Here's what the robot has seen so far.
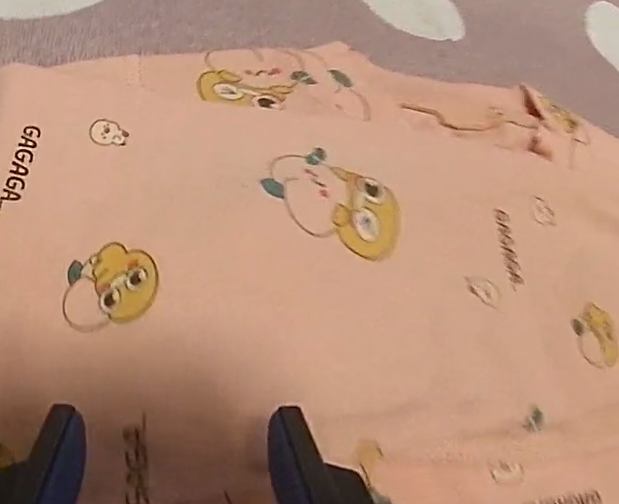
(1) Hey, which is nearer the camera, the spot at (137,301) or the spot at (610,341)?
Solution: the spot at (137,301)
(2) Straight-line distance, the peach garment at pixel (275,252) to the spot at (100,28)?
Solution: about 13.5 cm
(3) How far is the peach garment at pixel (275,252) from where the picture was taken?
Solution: about 16.3 cm
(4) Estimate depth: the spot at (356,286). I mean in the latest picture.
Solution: about 16.9 cm
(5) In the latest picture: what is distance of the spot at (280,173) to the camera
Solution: about 18.3 cm
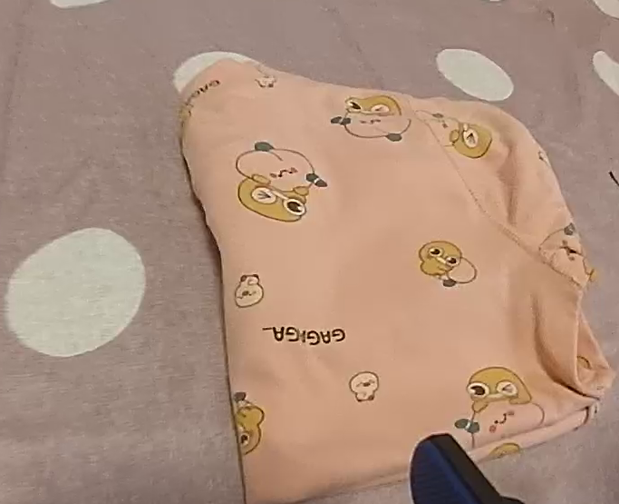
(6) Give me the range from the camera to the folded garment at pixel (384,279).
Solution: about 25.1 cm
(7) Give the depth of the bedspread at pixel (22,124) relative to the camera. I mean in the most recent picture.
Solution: about 31.5 cm
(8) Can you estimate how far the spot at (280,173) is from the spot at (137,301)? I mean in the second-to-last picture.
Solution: about 6.7 cm
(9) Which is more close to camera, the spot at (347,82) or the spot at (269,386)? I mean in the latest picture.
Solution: the spot at (269,386)
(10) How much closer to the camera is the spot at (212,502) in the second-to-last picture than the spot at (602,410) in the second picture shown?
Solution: 12.9 cm
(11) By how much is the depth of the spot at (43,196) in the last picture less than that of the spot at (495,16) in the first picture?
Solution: 4.6 cm
